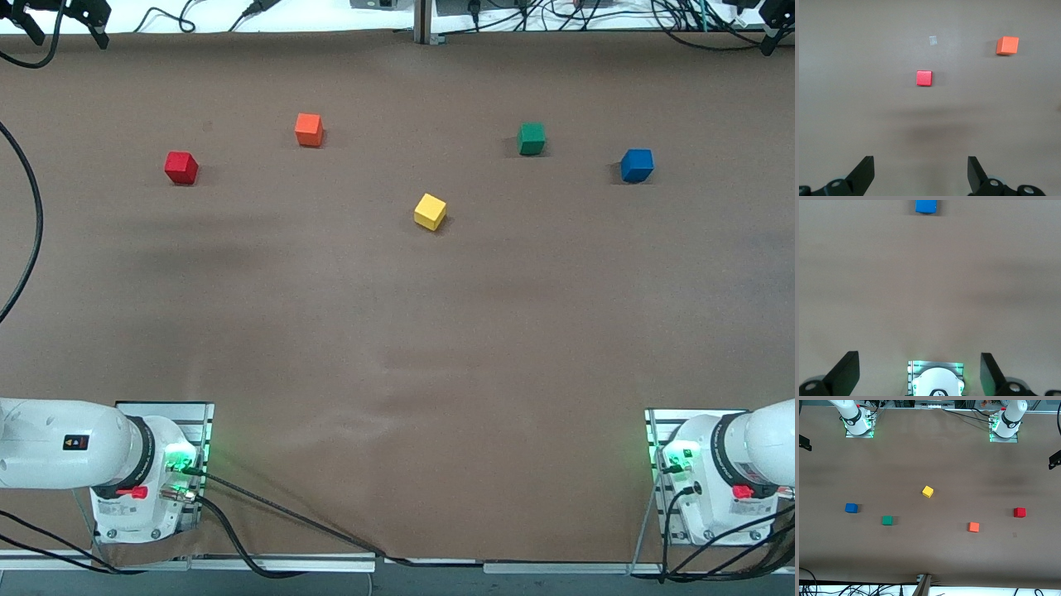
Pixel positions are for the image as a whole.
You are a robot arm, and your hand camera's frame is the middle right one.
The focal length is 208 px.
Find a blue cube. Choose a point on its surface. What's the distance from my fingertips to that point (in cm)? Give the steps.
Where the fingertips would meet: pixel (922, 357), depth: about 16.4 cm
Blue cube: pixel (926, 201), depth: about 50.1 cm
Forward = object depth - fingertip depth = 50.1 - 16.4 = 33.7 cm
Right of the fingertips: about -1.1 cm
Down from the fingertips: about -25.6 cm
Total distance = sqrt(forward^2 + right^2 + down^2) = sqrt(33.7^2 + (-1.1)^2 + (-25.6)^2) = 42.3 cm
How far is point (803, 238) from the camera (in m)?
0.58
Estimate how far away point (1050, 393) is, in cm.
10.1
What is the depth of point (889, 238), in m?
0.58
